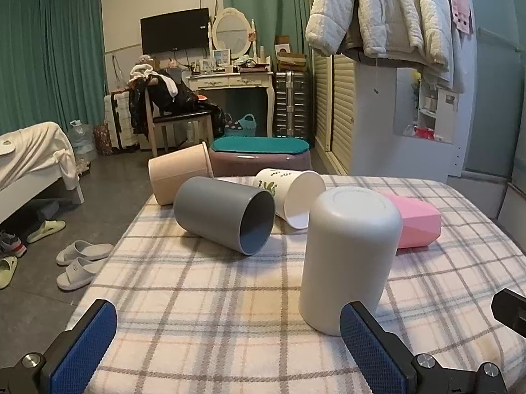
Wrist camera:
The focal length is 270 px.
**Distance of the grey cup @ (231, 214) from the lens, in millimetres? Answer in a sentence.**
The estimated depth of the grey cup @ (231, 214) from the camera is 267 millimetres.

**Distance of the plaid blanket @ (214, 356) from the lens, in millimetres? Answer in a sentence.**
The estimated depth of the plaid blanket @ (214, 356) from the camera is 190 millimetres.

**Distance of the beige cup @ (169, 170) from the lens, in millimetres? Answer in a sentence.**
The estimated depth of the beige cup @ (169, 170) from the camera is 373 millimetres.

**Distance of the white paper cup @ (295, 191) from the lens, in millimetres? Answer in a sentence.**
The estimated depth of the white paper cup @ (295, 191) from the camera is 309 millimetres.

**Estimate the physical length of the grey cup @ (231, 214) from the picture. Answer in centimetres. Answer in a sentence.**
Measured end to end, the grey cup @ (231, 214) is approximately 11.6 centimetres.

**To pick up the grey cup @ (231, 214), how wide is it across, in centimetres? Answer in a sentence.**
Measured across, the grey cup @ (231, 214) comes to 6.4 centimetres.

